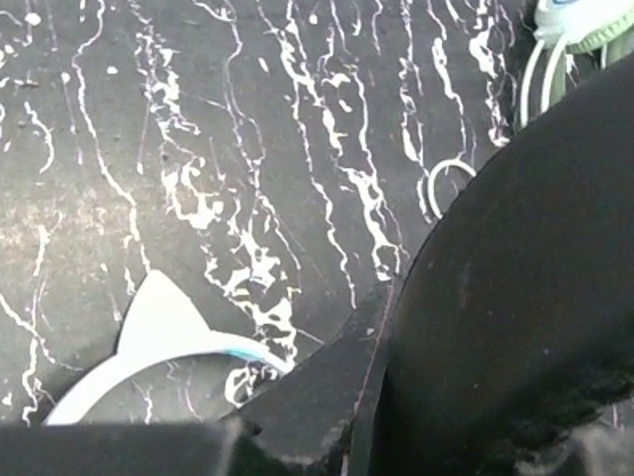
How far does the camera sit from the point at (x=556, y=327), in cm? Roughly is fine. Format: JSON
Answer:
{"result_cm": 6}
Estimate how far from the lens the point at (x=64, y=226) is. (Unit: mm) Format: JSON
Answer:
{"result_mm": 418}
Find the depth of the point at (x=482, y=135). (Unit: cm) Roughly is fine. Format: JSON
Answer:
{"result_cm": 59}
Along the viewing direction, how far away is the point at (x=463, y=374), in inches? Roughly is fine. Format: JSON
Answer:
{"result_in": 3}
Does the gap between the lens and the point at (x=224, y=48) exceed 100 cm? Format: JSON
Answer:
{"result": false}
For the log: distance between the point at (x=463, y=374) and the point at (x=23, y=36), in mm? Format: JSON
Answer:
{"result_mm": 411}
